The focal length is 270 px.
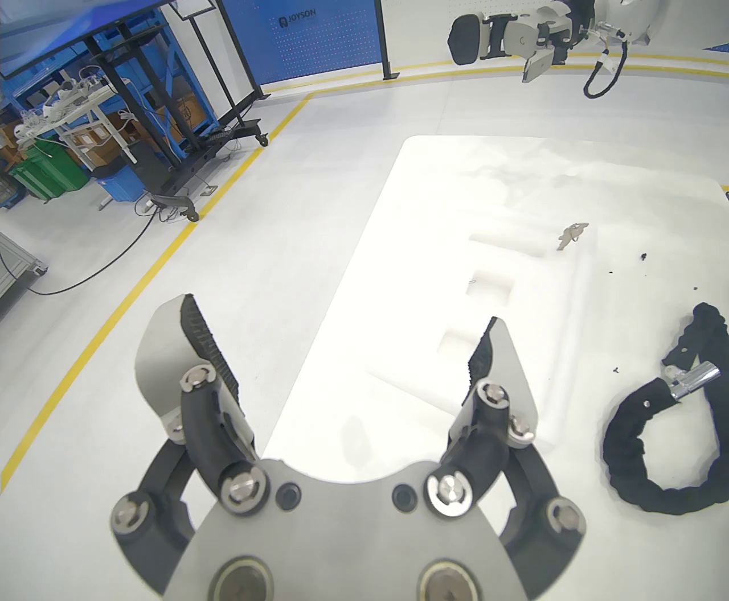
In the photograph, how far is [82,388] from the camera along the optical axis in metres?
1.17

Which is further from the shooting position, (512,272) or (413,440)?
(512,272)

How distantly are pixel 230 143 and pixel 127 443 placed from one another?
2.62 meters

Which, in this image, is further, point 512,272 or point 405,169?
point 405,169

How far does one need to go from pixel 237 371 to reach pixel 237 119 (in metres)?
3.08

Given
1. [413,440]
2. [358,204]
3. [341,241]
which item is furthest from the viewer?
[358,204]

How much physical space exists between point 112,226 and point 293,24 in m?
2.57

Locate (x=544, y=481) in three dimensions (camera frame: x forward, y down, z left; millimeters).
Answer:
(71, 48, -54)

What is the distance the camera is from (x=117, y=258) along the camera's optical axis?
180.1 cm

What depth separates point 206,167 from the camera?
235.5 centimetres

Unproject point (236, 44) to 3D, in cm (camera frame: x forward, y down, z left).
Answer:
(279.5, -286.8, 123.1)

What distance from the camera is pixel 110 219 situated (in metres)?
2.21

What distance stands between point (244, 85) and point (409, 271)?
392.9cm

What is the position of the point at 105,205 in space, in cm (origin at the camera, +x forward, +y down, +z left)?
(242.9, -94.4, 228.6)

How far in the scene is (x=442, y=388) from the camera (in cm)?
27.0

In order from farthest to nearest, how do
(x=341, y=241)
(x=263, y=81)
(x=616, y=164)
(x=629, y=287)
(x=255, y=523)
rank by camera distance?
(x=263, y=81), (x=341, y=241), (x=616, y=164), (x=629, y=287), (x=255, y=523)

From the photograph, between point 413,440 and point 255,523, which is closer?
point 255,523

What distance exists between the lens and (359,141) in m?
1.98

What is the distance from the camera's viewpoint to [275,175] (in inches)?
77.34

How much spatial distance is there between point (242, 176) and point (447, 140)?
75.63 inches

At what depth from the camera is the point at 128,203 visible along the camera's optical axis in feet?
7.60

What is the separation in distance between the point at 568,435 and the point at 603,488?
51 mm

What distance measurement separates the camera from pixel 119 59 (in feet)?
4.65
